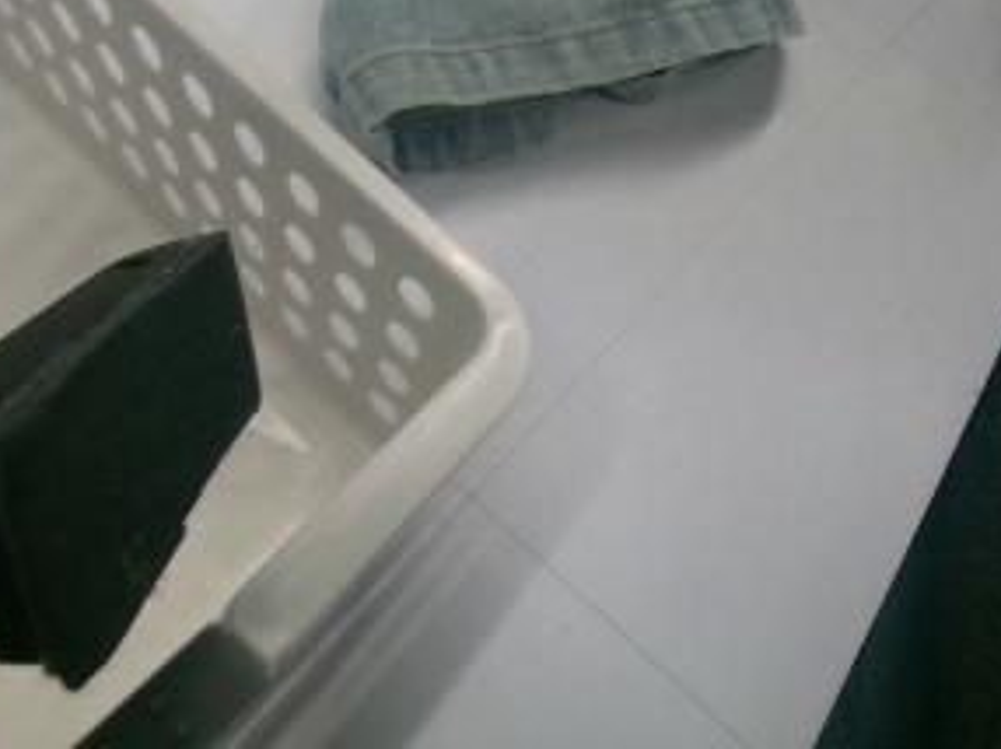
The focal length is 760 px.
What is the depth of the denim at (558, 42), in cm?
25.0
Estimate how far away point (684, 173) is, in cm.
27.8
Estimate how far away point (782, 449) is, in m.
0.233
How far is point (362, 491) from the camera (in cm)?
10.8
